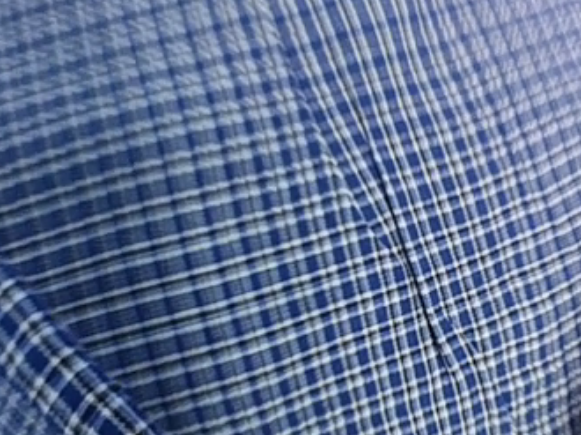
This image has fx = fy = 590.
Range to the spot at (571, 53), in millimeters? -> 167 millimeters.
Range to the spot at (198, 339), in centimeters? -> 13.8 centimeters.
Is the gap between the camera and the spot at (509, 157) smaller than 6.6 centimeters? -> Nope.
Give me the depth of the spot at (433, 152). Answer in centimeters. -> 15.3 centimeters.
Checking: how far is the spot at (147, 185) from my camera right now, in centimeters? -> 13.8 centimeters.
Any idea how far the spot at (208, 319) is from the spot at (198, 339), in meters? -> 0.005 meters.
